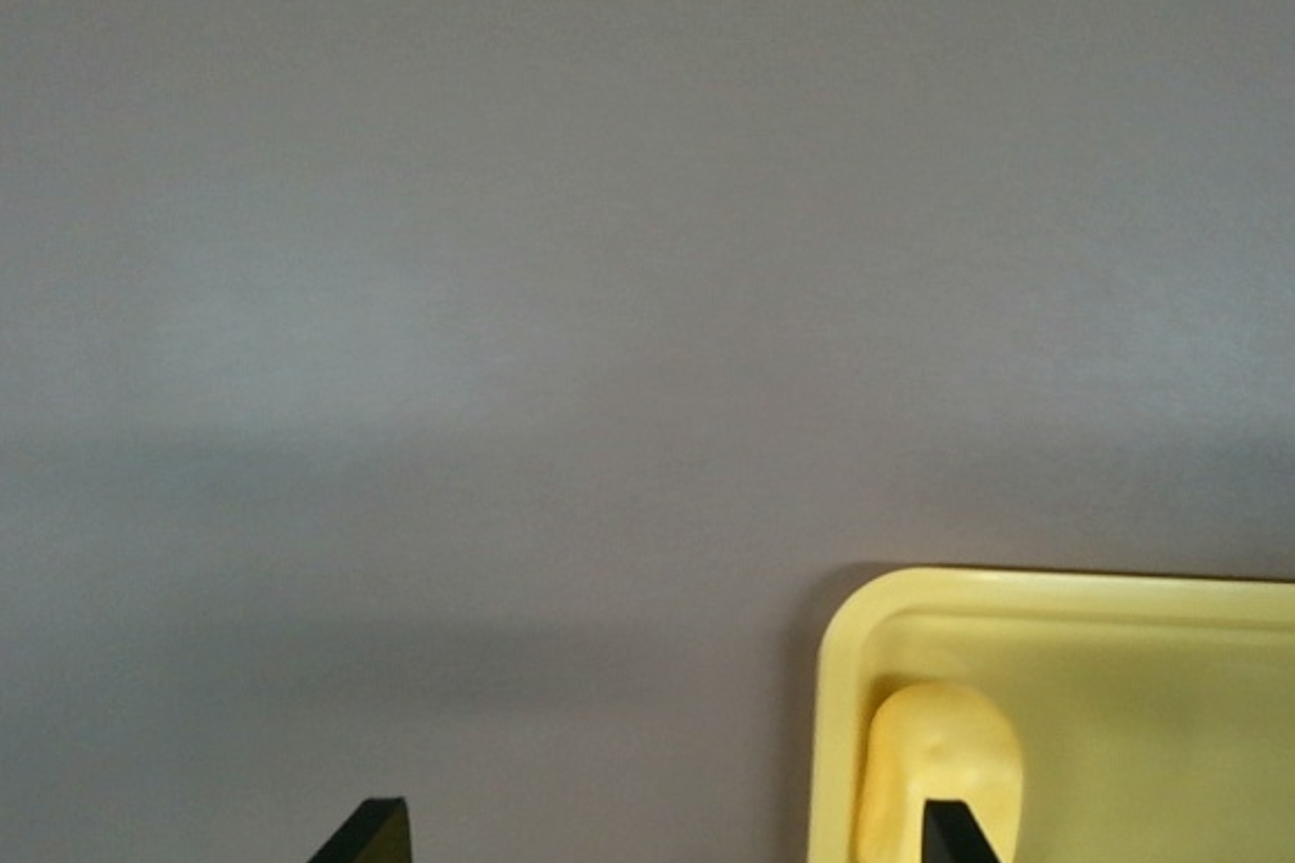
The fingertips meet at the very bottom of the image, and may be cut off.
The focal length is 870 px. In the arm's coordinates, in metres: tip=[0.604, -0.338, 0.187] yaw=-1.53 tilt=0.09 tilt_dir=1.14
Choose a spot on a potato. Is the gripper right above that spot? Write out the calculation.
Potato: pixel (944, 763)
Spot straight below the gripper: (733, 660)
Error right in the picture ~ 0.078 m
Error up in the picture ~ -0.032 m
Picture right, in the arm's axes = (cos(yaw), sin(yaw)) = (cos(-1.53), sin(-1.53)) = (0.041, -0.999)
Picture up, in the arm's axes = (-sin(yaw), cos(yaw)) = (0.999, 0.041)
Move = error right * picture right + error up * picture up = 0.078 * (0.041, -0.999) + (-0.032) * (0.999, 0.041) = (-0.029, -0.079) m
New position = tip + move = (0.604, -0.338) + (-0.029, -0.079) = (0.575, -0.417) m
Distance to move = sqrt((-0.029)**2 + (-0.079)**2) = 0.084 m
Lined up (within 0.02 m)? 0.084 >= 0.02, so no
